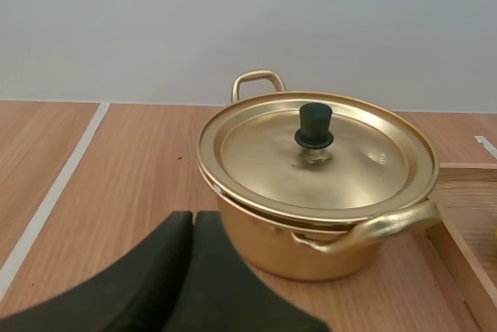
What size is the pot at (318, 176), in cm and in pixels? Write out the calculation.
Real size ≈ 15.8 cm
Edge pixels: (197, 148), (431, 224)
Apparent size = √((431 − 197)² + (224 − 148)²) = 246 px
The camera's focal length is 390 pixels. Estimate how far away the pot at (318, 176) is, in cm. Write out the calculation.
Depth = focal length × real size / apparent size = 390 × 15.8 / 246 = 25.0 cm
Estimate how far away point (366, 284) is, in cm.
27.6
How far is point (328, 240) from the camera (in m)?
0.23
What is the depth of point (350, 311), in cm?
25.6
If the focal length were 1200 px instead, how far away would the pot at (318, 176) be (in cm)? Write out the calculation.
Depth = focal length × real size / apparent size = 1200 × 15.8 / 246 = 77.1 cm
